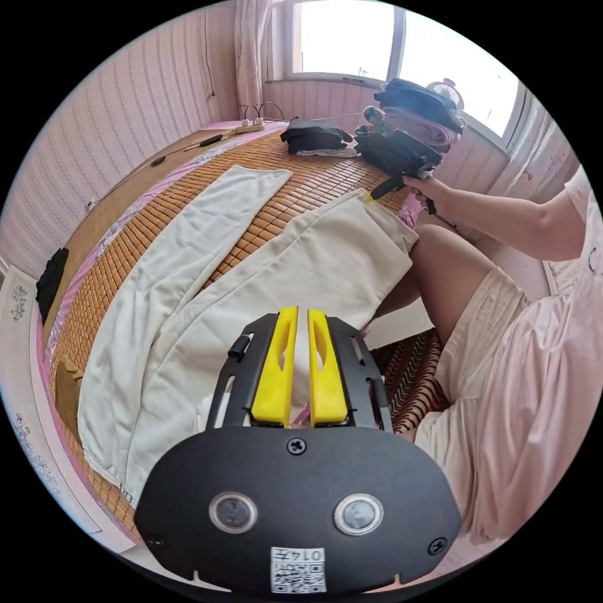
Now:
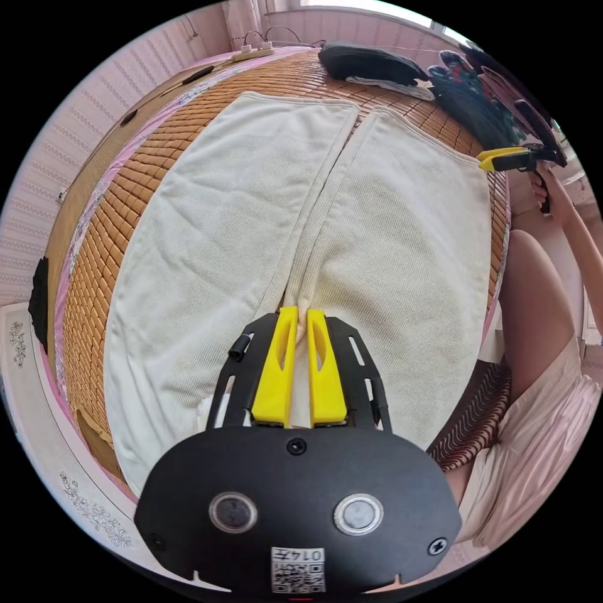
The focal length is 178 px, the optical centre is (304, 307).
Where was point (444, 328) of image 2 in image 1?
[311, 261]
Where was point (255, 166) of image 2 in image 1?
[230, 205]
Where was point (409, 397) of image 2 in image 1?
[285, 296]
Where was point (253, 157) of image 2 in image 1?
[230, 201]
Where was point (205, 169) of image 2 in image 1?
[207, 205]
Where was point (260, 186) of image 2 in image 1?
[230, 213]
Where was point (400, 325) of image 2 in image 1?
[280, 258]
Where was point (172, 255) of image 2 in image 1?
[182, 240]
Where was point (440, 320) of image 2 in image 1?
[307, 257]
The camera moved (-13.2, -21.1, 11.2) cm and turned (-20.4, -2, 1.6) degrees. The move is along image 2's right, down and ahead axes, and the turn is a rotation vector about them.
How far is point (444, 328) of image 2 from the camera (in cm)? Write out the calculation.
In image 1: (311, 261)
Lens distortion: too large to triangulate
Depth ≈ 15.6 cm
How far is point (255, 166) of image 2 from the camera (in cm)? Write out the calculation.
In image 1: (230, 205)
Lens distortion: too large to triangulate
Depth ≈ 18.1 cm
